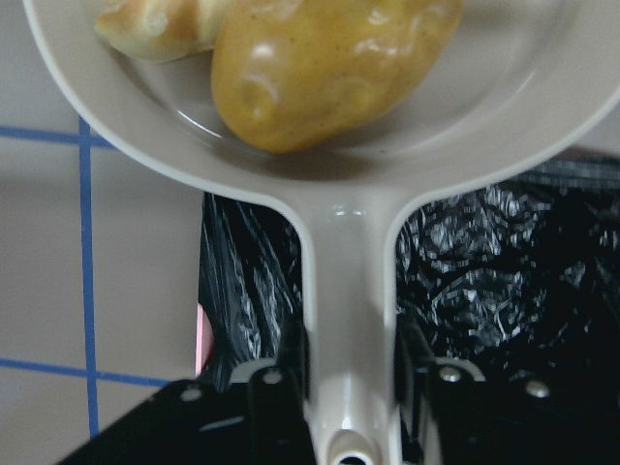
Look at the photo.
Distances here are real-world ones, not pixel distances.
I'd like to know the distance between point (42, 23) and point (60, 289).
12.5 inches

I'd like to know the distance between point (290, 371) and point (322, 208).
2.4 inches

I'd like to know the distance between point (187, 86) and point (165, 30).
1.2 inches

From the camera, how far is point (165, 30)?
7.0 inches

Quick one: how much further out is point (411, 281) than point (42, 23)?
5.8 inches

Estimate the distance from the camera to point (187, 86).
8.1 inches

Could you check which is nearer to the camera, point (322, 208) or point (60, 289)?
point (322, 208)

How far does point (290, 371) lie from the point of view of this shot?
4.6 inches

